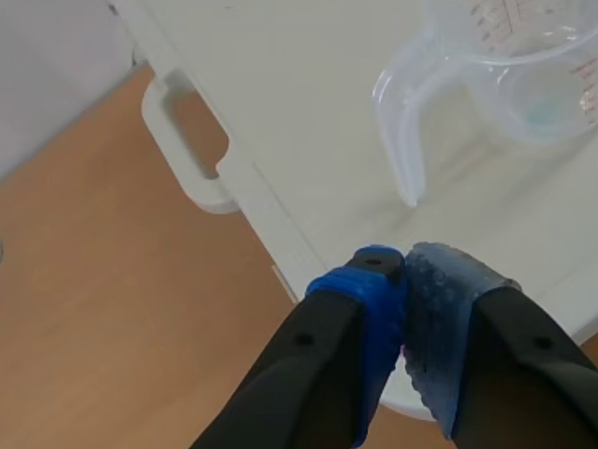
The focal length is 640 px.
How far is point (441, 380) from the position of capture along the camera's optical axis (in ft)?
0.354

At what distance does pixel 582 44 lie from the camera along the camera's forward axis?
0.803ft

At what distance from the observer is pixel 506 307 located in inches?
3.67

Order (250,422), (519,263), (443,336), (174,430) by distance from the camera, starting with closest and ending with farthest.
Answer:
(250,422)
(443,336)
(519,263)
(174,430)

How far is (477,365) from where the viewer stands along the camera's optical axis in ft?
0.312

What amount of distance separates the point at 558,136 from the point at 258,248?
0.373 meters

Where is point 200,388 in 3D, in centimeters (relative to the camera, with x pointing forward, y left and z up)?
(59.7, 9.2, -15.3)

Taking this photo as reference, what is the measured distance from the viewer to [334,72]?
1.331 ft

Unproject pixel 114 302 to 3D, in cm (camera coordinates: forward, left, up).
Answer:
(68.7, 19.5, -8.3)

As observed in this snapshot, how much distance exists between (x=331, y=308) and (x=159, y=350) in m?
0.565

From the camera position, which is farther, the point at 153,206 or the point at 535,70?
the point at 153,206

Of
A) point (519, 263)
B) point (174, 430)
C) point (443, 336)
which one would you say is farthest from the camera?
point (174, 430)

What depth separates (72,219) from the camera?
772 mm

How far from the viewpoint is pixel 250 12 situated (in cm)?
46.5

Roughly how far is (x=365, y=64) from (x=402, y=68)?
0.389 ft

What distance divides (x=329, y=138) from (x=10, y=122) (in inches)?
23.26

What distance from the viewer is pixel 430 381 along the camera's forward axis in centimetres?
11.2

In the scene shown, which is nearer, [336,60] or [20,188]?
[336,60]

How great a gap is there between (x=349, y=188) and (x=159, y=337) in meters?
0.355

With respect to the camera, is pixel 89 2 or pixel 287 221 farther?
pixel 89 2

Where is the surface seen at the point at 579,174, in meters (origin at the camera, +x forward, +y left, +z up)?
(0.305, -0.138, 0.025)

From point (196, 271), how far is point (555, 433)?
0.602 meters

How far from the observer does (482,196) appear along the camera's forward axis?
0.322 m
